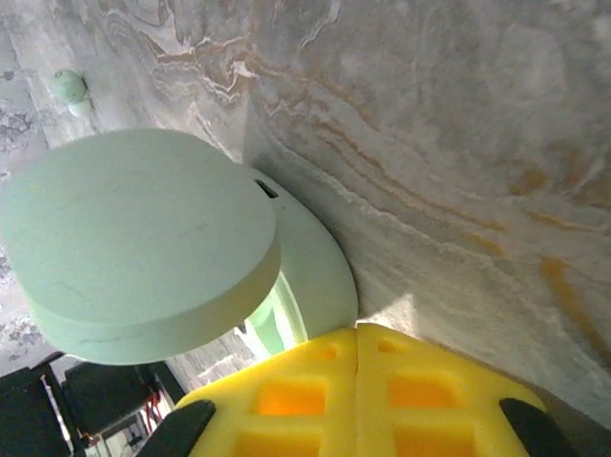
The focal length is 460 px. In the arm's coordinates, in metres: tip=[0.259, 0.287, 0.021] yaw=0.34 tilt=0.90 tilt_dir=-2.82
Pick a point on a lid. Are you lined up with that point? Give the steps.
Lid: at (138, 239)
Spot straight below the gripper: (378, 335)
Offset right in the picture ≈ -0.014 m
Offset up in the picture ≈ 0.033 m
Picture right, in the arm's axes = (cos(yaw), sin(yaw)) = (cos(0.34), sin(0.34)) = (0.943, 0.333)
Picture up, in the arm's axes = (-sin(yaw), cos(yaw)) = (-0.333, 0.943)
Move = offset right × picture right + offset up × picture up = -0.014 × (0.943, 0.333) + 0.033 × (-0.333, 0.943) = (-0.024, 0.026) m
Target = tip + move = (0.259, 0.287) + (-0.024, 0.026) = (0.235, 0.313) m
Length of the move = √((-0.024)² + 0.026²) = 0.035 m
Lined up (within 0.02 m)? 0.035 ≥ 0.02, so no
